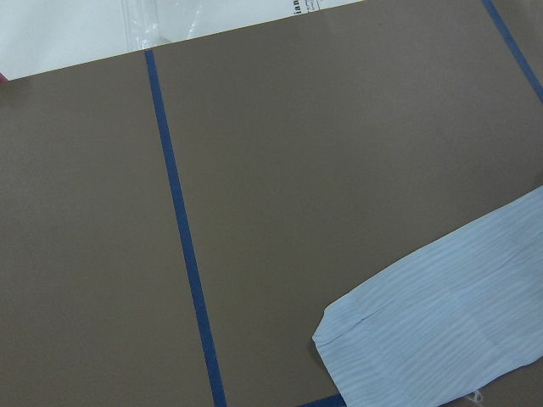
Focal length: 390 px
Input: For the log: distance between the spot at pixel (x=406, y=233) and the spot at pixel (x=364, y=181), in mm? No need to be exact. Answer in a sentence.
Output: The estimated distance from the spot at pixel (x=364, y=181) to the spot at pixel (x=406, y=233) is 64 millimeters.
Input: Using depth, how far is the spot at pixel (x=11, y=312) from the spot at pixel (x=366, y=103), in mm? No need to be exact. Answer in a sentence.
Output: The real-world distance between the spot at pixel (x=11, y=312) and the spot at pixel (x=366, y=103) is approximately 398 millimeters.
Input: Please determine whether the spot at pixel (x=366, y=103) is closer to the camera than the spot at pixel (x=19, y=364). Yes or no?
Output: no
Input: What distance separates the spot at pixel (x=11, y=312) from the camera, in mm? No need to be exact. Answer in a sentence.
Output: The distance between the lens and the spot at pixel (x=11, y=312) is 354 millimeters.
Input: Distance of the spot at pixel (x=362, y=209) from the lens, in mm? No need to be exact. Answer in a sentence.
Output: The range from the camera to the spot at pixel (x=362, y=209) is 381 millimeters.
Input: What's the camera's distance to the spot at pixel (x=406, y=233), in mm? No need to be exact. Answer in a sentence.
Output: The picture puts the spot at pixel (x=406, y=233) at a depth of 373 millimeters.
